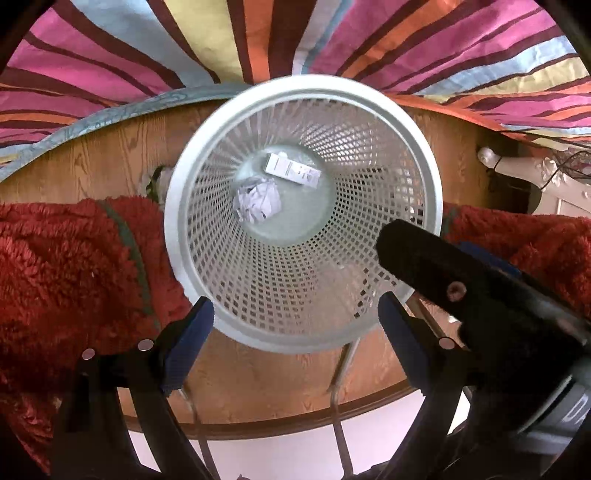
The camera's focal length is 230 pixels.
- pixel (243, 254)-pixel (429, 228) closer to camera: pixel (429, 228)
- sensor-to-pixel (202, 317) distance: 9.7 centimeters
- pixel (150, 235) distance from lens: 14.1 centimeters
